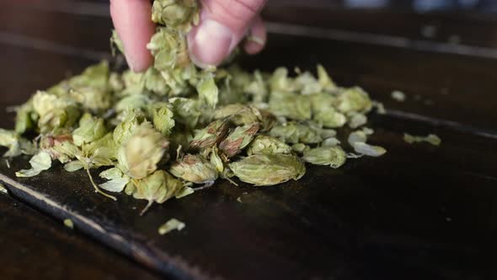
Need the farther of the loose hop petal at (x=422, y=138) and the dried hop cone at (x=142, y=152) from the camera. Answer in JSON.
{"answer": "loose hop petal"}
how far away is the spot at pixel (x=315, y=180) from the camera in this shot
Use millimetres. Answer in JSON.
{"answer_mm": 323}
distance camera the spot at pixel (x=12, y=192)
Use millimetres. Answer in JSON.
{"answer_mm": 322}
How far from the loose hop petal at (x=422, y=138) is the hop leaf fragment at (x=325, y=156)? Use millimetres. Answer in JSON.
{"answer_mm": 56}
